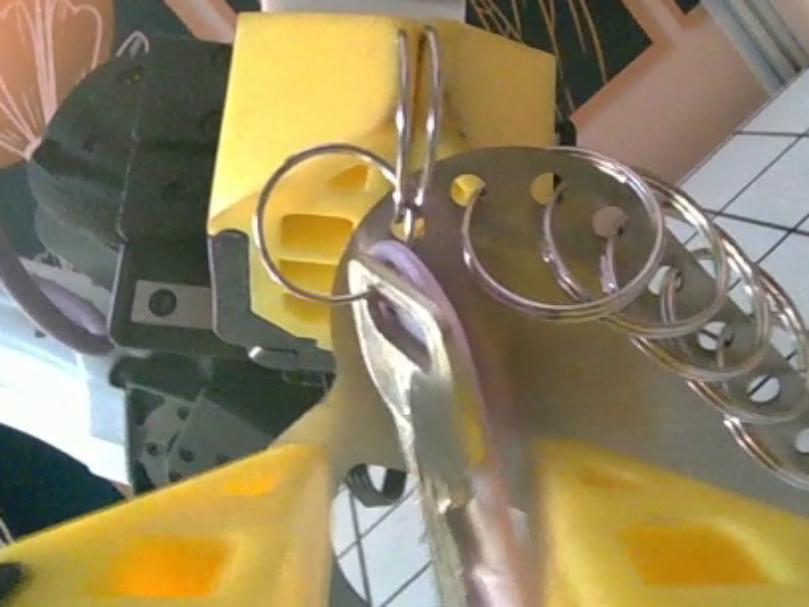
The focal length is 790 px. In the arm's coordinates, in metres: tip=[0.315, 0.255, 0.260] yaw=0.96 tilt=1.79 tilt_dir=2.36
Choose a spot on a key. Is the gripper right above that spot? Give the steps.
Key: pixel (443, 381)
Spot straight below the gripper: below the image
Gap right in the image ≈ 0.009 m
Gap up in the image ≈ -0.001 m
Image right, in the arm's axes = (cos(yaw), sin(yaw)) = (cos(0.96), sin(0.96)) = (0.574, 0.819)
Image up, in the arm's axes = (-sin(yaw), cos(yaw)) = (-0.819, 0.574)
Move = gap right × image right + gap up × image up = 0.009 × (0.574, 0.819) + (-0.001) × (-0.819, 0.574) = (0.006, 0.007) m
Goal = tip + move = (0.315, 0.255) + (0.006, 0.007) = (0.321, 0.262) m
Length of the move = √(0.006² + 0.007²) = 0.009 m
Lined up (within 0.02 m)? 0.009 < 0.02, so yes
